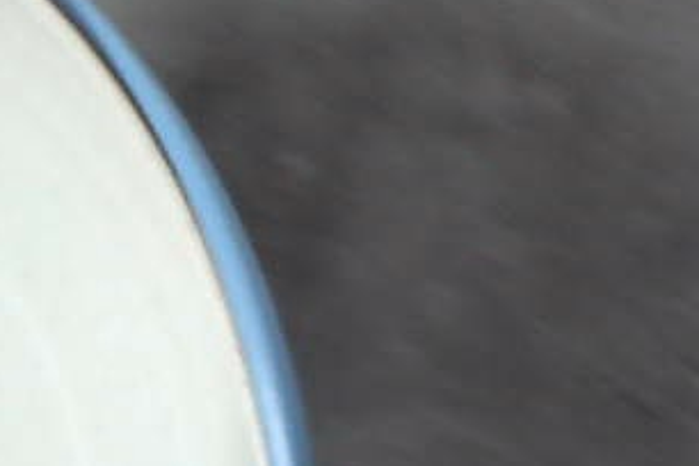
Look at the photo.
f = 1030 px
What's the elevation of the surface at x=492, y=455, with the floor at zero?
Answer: Approx. 0.000 m.
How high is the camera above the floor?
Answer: Approx. 0.242 m.
